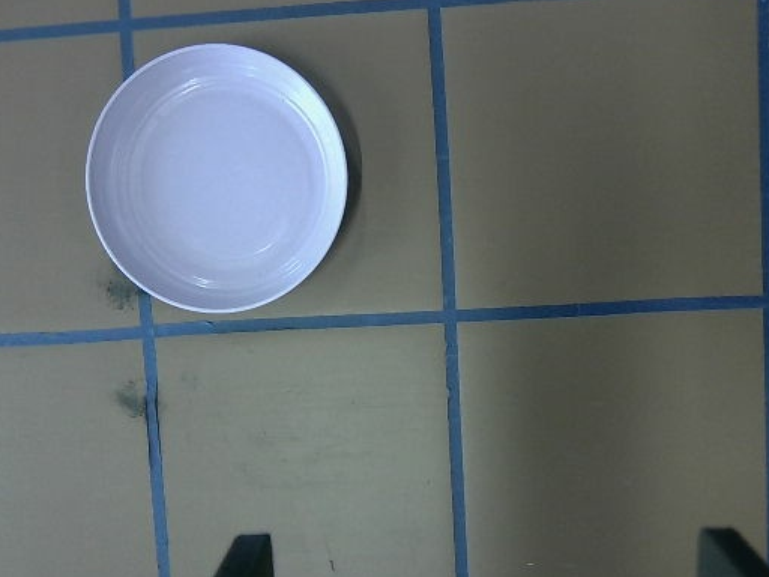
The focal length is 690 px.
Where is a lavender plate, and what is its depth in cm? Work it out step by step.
Position in the image: (217, 176)
Edge pixels: (216, 44), (216, 313)
Size in the image = 313 - 44 = 269 px
True size ≈ 19.9 cm
Distance = focal length × true size / size in the image = 690 × 19.9 / 269 = 51.0 cm
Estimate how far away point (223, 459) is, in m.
0.55
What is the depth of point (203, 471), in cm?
55.4
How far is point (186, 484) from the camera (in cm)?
55.6
